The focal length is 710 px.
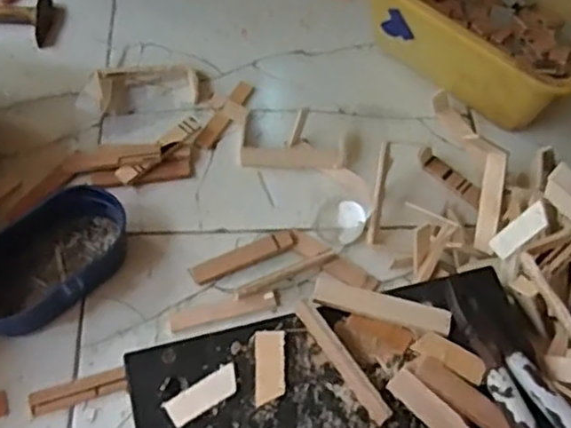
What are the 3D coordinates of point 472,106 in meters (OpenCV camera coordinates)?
(0.194, -0.112, 0.733)

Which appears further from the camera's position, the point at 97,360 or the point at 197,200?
the point at 197,200

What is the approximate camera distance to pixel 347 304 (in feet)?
1.652

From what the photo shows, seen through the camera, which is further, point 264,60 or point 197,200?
point 264,60

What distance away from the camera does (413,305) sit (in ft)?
1.666

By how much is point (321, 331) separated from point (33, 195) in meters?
0.354

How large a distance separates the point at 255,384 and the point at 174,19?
494 millimetres

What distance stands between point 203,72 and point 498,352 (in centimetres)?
45.2

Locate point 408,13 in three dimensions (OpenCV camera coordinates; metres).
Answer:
(0.125, -0.203, 0.718)

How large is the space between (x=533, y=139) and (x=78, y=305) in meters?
0.498

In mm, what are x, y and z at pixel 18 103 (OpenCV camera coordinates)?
(-284, -118, 751)

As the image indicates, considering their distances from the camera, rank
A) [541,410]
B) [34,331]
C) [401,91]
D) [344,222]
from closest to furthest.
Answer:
[541,410] → [34,331] → [344,222] → [401,91]

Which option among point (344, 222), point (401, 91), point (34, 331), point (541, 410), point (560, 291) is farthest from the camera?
point (401, 91)

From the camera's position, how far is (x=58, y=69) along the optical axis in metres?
0.778

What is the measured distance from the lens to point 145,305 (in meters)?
0.639

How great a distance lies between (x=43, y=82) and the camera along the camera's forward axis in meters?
0.767

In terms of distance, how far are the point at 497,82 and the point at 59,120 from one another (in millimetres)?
445

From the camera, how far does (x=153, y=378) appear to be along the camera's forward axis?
1.552 ft

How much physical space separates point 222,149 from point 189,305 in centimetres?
17.3

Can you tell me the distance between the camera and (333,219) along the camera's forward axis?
2.244 feet

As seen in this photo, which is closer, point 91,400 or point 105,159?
point 91,400

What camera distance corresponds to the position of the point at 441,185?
2.328 ft

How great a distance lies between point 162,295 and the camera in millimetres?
642
